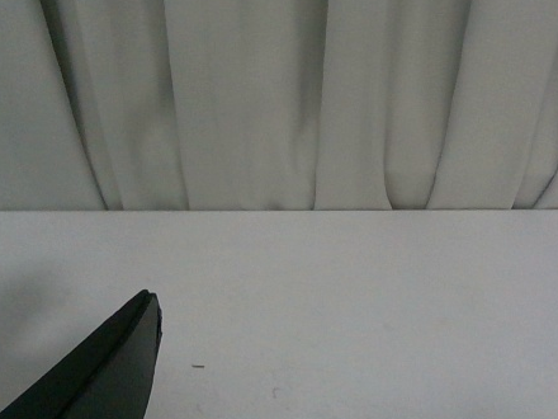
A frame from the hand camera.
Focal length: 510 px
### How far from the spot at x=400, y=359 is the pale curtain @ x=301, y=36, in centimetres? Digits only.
29.3

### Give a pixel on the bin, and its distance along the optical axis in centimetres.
Can't see any bin

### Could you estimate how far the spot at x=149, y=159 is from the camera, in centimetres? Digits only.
55.3

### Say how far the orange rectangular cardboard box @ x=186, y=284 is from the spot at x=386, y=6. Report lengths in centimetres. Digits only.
Not found

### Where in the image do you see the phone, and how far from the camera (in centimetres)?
No phone in this image

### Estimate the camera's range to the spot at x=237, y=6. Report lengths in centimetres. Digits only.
42.2

